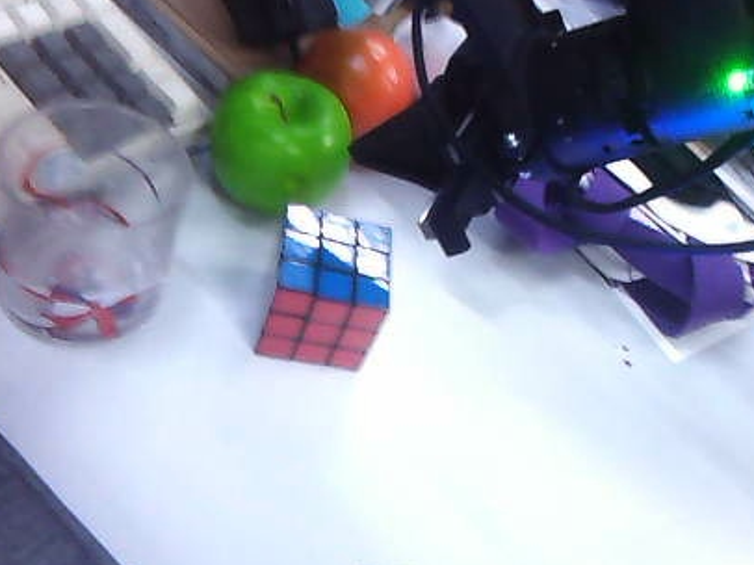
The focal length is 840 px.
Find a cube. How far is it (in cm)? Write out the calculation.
Pixel: (331, 302)
Edge pixels: (314, 362), (347, 217)
Size in pixels = √((347 - 314)² + (362 - 217)²) = 149 px
True size ≈ 7.7 cm
Distance = focal length × true size / size in pixels = 840 × 7.7 / 149 = 43.4 cm
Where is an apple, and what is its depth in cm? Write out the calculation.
Pixel: (281, 127)
Edge pixels: (281, 71), (281, 212)
Size in pixels = 212 - 71 = 141 px
True size ≈ 8.0 cm
Distance = focal length × true size / size in pixels = 840 × 8.0 / 141 = 47.7 cm
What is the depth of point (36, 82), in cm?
43.6
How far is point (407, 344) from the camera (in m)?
0.48
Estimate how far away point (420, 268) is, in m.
0.52
